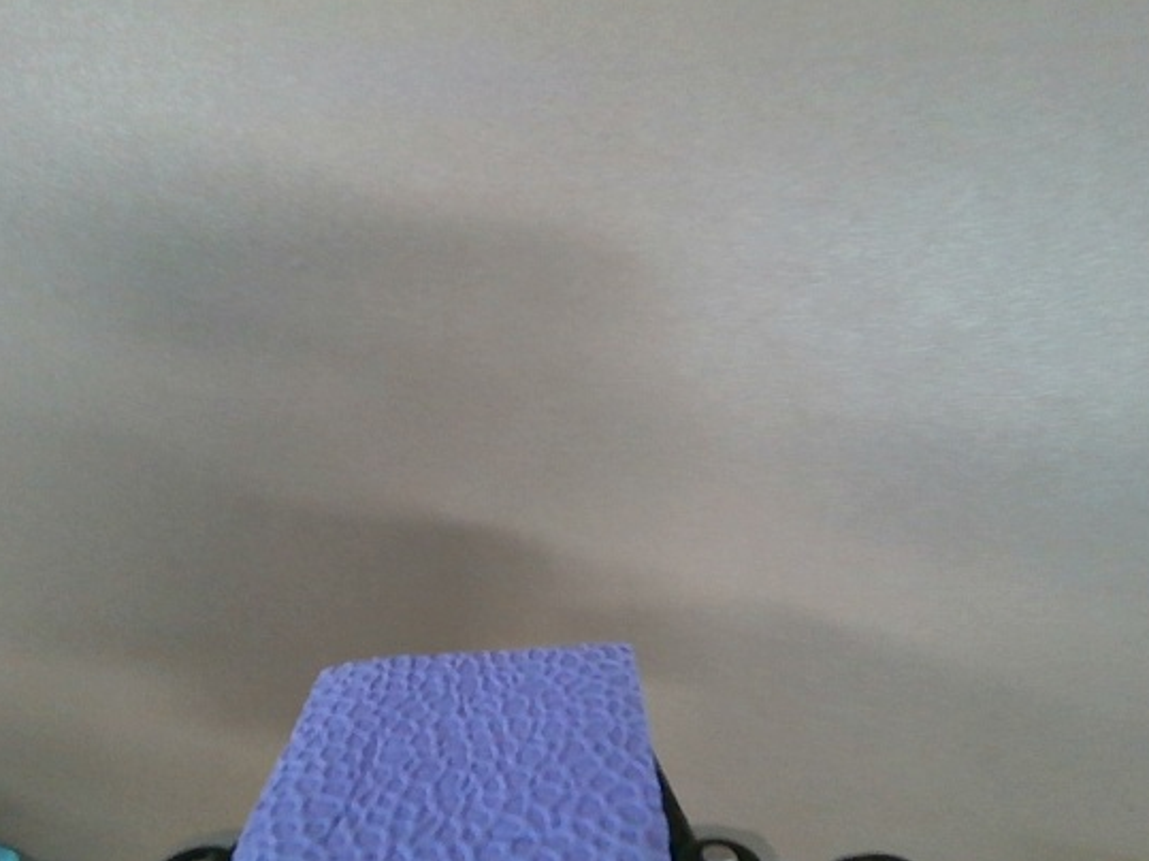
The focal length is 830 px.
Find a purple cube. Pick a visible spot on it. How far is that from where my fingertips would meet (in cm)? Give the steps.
Where the fingertips would meet: pixel (483, 774), depth ≈ 16.4 cm
Purple cube: pixel (459, 821), depth ≈ 11.1 cm
Ahead = object depth − fingertip depth = 11.1 − 16.4 = -5.3 cm
Right of the fingertips ≈ 0.0 cm
Down from the fingertips ≈ -1.3 cm
Distance = √(ahead² + right² + down²) = √((-5.3)² + 0.0² + (-1.3)²) = 5.5 cm
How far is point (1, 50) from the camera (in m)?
0.209
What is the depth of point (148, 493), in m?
0.232
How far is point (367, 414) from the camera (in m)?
0.222
